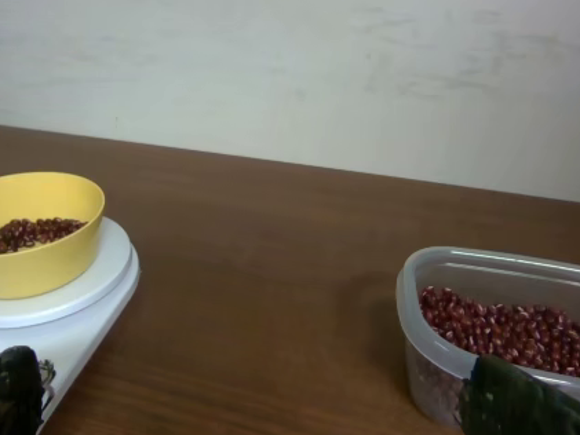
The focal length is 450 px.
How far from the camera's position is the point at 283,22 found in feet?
1.801

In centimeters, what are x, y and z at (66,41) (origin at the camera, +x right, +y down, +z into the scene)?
(-31.3, -24.6, 59.8)

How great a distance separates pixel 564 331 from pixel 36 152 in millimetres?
631

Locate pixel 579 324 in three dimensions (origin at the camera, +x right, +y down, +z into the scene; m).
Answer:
(0.198, 0.073, 0.322)

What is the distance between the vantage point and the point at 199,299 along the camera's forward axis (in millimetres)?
371

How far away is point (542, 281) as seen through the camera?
327mm

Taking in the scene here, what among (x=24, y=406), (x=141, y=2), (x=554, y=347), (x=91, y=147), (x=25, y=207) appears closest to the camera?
(x=24, y=406)

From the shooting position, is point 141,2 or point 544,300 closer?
point 544,300

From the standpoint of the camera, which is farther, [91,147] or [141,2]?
[91,147]

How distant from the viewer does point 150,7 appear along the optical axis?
1.840 ft

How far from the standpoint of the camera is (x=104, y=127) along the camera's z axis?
652 mm

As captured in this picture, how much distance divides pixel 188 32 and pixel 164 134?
5.87 inches

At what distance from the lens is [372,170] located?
62.3 centimetres

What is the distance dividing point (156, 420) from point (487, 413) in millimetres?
233

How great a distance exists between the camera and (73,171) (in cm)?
55.6

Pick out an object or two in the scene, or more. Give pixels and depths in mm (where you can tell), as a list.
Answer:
- clear tub [426,362]
- bowl [14,260]: 268 mm

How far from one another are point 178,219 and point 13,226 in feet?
0.550

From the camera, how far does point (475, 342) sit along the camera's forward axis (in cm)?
29.8
